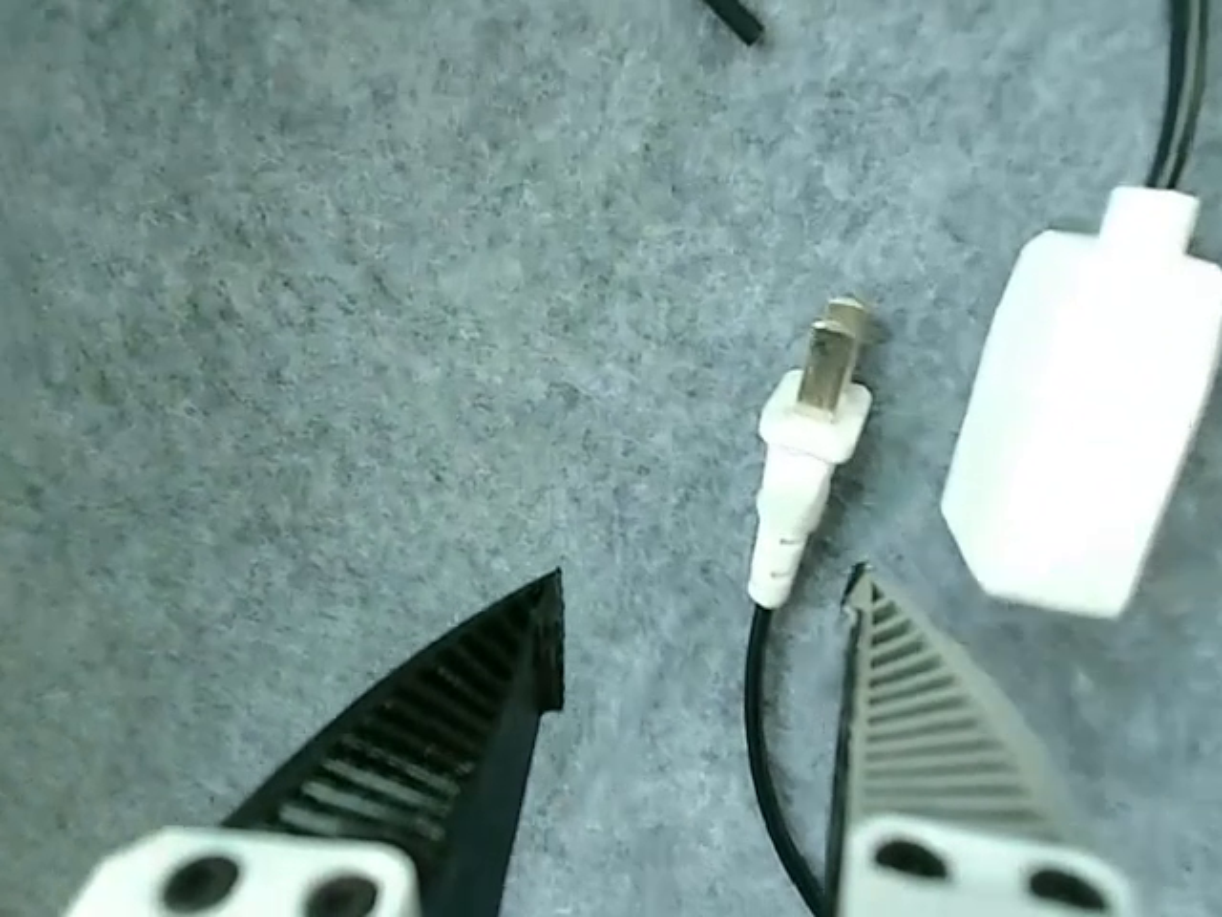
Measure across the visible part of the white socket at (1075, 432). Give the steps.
True size: about 5.6 cm
Opposite edges: (1020, 600), (1156, 190)
Size in pixels = sqrt((1156 - 1020)^2 + (600 - 190)^2) = 432 px
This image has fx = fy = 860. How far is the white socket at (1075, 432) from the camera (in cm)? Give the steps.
Distance from the camera = focal length * true size / size in pixels = 860 * 5.6 / 432 = 11.1 cm
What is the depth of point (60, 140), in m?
0.164
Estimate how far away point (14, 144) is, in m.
0.167
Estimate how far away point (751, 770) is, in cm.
17.4
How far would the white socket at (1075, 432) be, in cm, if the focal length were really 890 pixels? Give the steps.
Distance from the camera = focal length * true size / size in pixels = 890 * 5.6 / 432 = 11.5 cm
